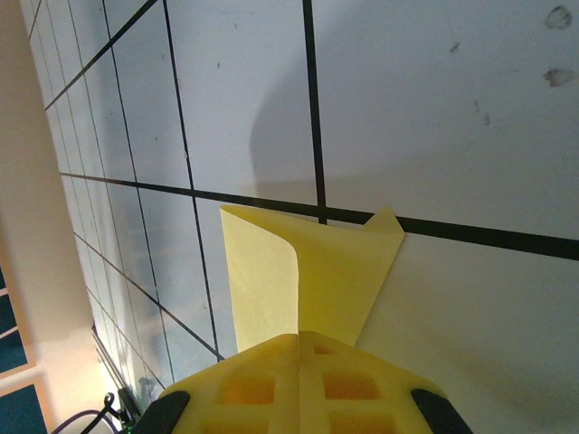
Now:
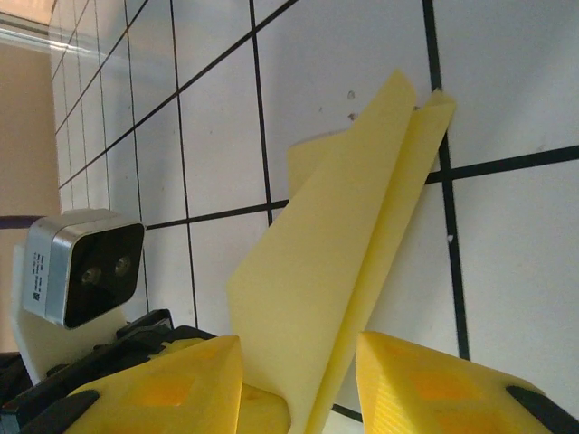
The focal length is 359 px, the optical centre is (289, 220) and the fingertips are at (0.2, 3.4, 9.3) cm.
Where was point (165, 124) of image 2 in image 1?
[148, 43]
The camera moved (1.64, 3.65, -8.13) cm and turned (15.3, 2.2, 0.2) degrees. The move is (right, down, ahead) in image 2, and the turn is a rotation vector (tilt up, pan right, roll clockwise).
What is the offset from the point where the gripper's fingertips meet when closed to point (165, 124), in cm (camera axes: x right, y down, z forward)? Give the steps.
Same point in image 1: (148, 43)
Lens distortion: small
With the camera's turn undone = (148, 43) rotated by (-15.3, -2.2, -0.2) degrees = (145, 149)
Disparity in y = 149 − 124 = 25 px
Pixels from centre = 149 − 220 = -71 px
Depth = (focal length × move down − pixels from centre × move ahead) ÷ disparity = (359 × 3.65 − (-71) × (-8.13)) ÷ 25 = (1310.35 − 577.23) ÷ 25 = 733.12 ÷ 25 = 29.3 cm
Right of the camera = (x − centre x) × depth ÷ focal length = (165 − 289) × 29.3 ÷ 359 = -10.1 cm
Down from the camera = (y − centre y) × depth ÷ focal length = (124 − 220) × 29.3 ÷ 359 = -7.8 cm
From the fingertips = (right, down, depth) − fingertips = (-10.1, -7.8, 29.3) − (0.2, 3.4, 9.3) = (-10.3, -11.2, 20.0) cm
Between the fingers? no
